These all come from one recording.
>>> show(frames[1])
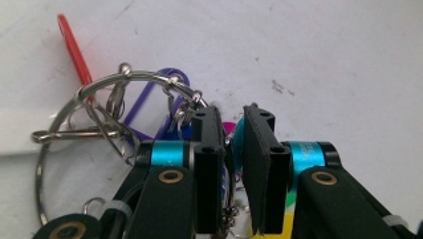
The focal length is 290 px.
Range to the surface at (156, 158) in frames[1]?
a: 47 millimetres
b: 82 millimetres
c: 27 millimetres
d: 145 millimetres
b
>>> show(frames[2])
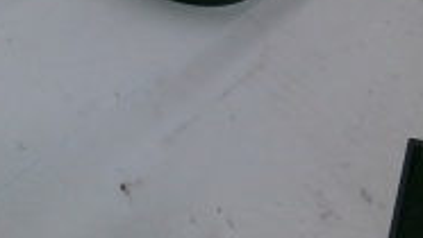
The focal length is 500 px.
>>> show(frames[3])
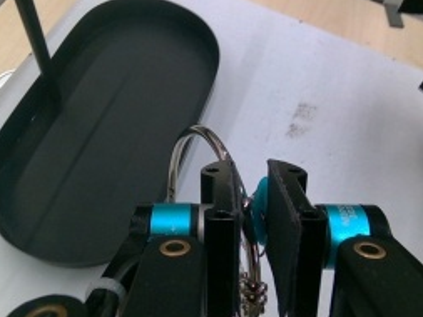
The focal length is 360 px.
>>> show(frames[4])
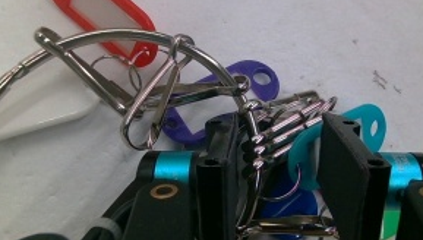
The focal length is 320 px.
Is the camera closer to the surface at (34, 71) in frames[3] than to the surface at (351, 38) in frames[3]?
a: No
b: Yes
b
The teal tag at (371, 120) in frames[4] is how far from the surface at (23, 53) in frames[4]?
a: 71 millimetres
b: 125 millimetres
b
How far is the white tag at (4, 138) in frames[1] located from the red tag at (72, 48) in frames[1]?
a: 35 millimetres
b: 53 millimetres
b
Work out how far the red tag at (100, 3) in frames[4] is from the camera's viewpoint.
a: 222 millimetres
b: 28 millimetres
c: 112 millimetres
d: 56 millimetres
c
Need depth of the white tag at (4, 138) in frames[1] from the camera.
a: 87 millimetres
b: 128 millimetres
b
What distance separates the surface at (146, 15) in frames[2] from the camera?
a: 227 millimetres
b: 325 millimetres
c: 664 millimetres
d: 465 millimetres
b
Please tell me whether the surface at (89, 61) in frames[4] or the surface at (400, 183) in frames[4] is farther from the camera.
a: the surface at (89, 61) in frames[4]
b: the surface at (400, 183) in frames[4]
a
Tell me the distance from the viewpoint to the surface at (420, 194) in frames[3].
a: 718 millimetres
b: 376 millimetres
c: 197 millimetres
b
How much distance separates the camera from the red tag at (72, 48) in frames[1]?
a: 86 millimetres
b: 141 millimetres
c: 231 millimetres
b
